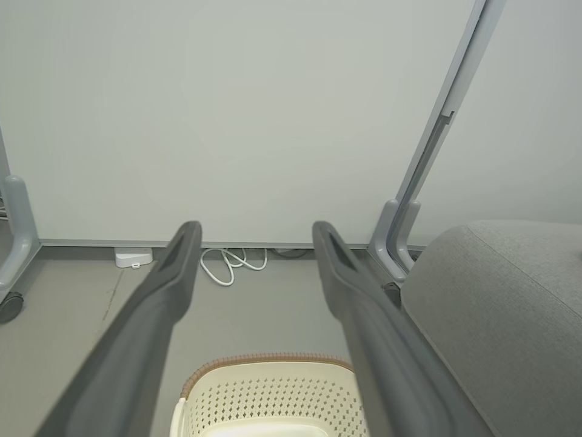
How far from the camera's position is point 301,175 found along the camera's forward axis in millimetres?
761

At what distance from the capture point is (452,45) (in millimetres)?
684

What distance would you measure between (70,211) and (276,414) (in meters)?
0.62

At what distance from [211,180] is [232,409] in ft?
1.55

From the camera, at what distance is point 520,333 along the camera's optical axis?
44.8 cm

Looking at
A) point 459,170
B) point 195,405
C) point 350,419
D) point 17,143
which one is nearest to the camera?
point 195,405

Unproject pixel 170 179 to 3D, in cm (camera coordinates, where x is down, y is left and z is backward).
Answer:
(-9.2, 28.2, -67.3)

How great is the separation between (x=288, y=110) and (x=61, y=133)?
0.48 meters

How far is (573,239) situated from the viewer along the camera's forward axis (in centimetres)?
56.1

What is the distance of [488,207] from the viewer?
1.00 m

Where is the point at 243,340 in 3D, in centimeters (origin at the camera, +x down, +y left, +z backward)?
(26.8, 10.4, -65.2)

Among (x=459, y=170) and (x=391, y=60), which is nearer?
(x=391, y=60)

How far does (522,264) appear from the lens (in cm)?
49.4

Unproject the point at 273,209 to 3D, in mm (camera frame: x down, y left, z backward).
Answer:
(-24, 48, -794)

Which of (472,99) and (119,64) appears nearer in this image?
(119,64)

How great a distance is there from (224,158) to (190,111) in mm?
128

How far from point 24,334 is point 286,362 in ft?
1.73

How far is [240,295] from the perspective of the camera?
2.497 feet

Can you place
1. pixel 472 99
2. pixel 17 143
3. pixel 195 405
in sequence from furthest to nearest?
pixel 472 99 > pixel 17 143 > pixel 195 405

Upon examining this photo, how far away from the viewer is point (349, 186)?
2.683ft

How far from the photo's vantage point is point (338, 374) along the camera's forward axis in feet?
1.59

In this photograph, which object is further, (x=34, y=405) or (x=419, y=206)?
(x=419, y=206)

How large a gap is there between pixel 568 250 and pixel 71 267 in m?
1.04
